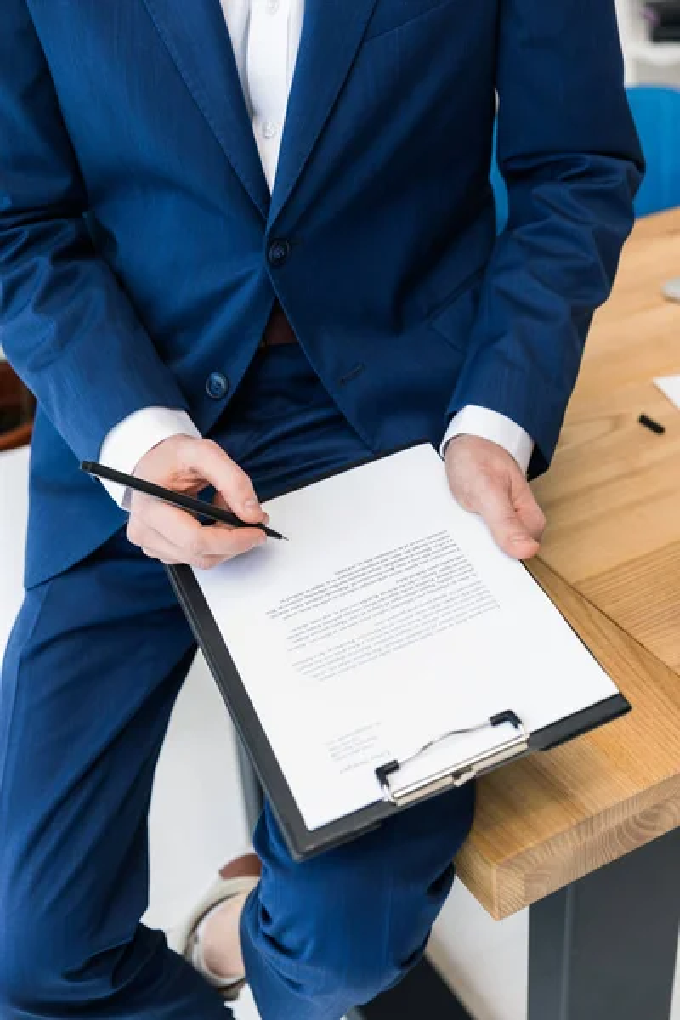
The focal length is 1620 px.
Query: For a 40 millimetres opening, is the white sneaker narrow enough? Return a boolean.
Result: False
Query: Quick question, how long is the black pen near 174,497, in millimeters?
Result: About 146 millimetres.
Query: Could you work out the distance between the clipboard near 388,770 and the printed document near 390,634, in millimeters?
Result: About 101 millimetres.
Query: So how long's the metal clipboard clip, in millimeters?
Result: About 95 millimetres.
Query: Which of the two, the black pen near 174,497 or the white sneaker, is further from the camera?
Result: The white sneaker.
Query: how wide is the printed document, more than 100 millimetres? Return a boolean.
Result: True
